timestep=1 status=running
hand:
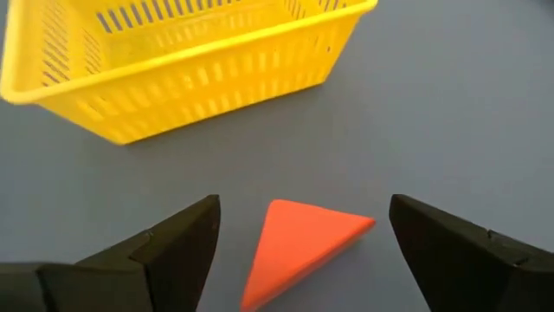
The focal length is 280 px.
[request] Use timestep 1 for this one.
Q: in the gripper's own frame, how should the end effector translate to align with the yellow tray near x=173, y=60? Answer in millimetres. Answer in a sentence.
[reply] Aiming the tool tip at the yellow tray near x=173, y=60 without moving forward requires 50 millimetres to the left and 53 millimetres up.
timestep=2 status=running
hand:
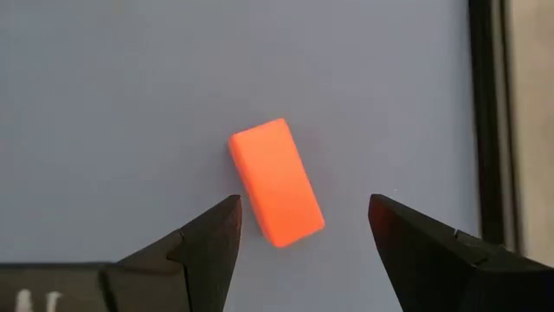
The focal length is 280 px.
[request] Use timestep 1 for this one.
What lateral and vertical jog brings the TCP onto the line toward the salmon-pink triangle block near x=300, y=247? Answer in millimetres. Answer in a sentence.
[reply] To face the salmon-pink triangle block near x=300, y=247 head-on, the hand should translate 3 millimetres to the left and 8 millimetres down.
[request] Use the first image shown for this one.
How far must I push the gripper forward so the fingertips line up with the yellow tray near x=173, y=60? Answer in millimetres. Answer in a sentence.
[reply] Counting only the direction the gripper points, the yellow tray near x=173, y=60 is ahead of the jaw tips by 17 millimetres.
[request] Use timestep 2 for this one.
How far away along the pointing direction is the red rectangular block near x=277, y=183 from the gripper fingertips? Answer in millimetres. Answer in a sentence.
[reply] Projected onto the approach axis, the distance from the fingertips to the red rectangular block near x=277, y=183 comes to 34 millimetres.
